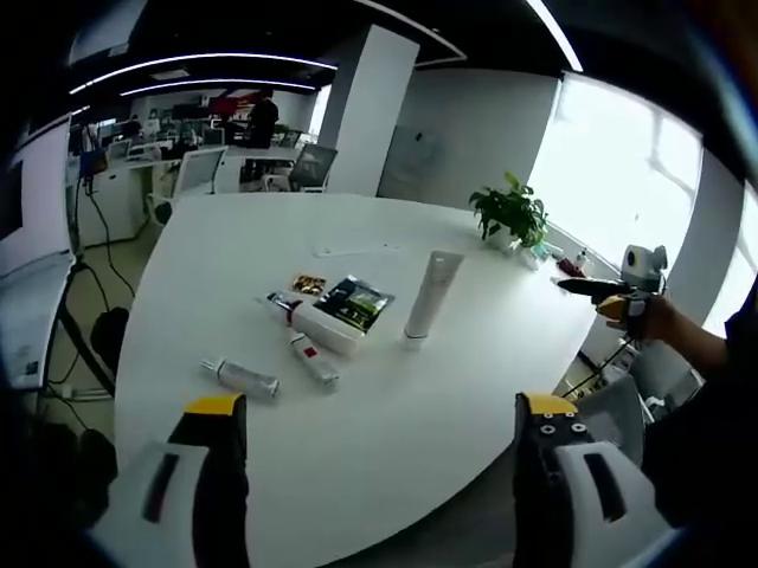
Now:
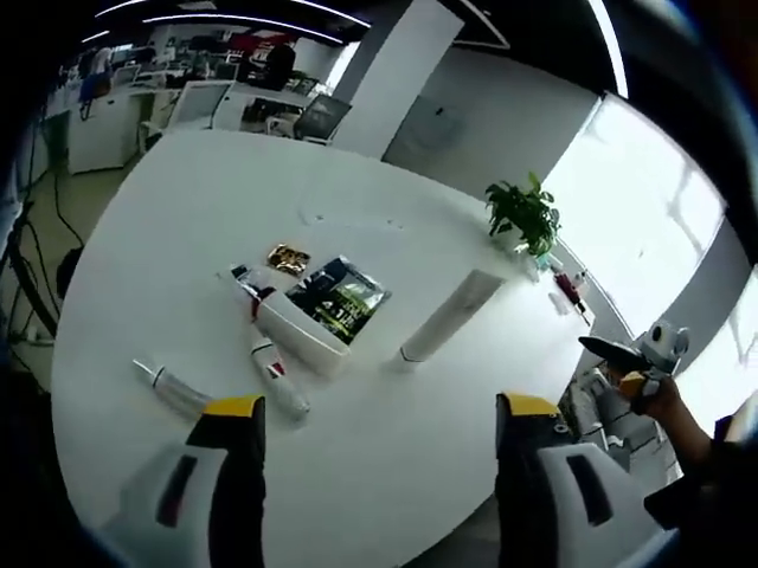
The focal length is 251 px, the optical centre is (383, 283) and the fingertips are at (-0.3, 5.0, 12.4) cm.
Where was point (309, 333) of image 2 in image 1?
[332, 327]
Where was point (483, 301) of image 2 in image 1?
[454, 275]
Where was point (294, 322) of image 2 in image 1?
[319, 321]
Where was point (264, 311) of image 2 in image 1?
[296, 317]
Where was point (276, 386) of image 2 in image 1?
[310, 363]
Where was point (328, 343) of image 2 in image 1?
[347, 334]
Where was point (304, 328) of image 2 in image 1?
[328, 324]
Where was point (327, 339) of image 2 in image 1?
[346, 330]
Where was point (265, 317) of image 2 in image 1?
[298, 321]
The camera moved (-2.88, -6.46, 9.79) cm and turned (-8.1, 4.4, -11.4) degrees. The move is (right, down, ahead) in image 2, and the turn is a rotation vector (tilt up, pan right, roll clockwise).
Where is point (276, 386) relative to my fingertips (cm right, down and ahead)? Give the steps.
In image 1: (310, 363)
Lens distortion: too large to triangulate
Estimated depth ≈ 21.9 cm
Right of the camera ≈ -10.7 cm
Down from the camera ≈ 10.3 cm
From the fingertips = (right, down, depth) - fingertips = (-10.7, 10.3, 21.9) - (-0.3, 5.0, 12.4) = (-10.4, 5.3, 9.5) cm
If I closed now, would that point be between the fingertips? no
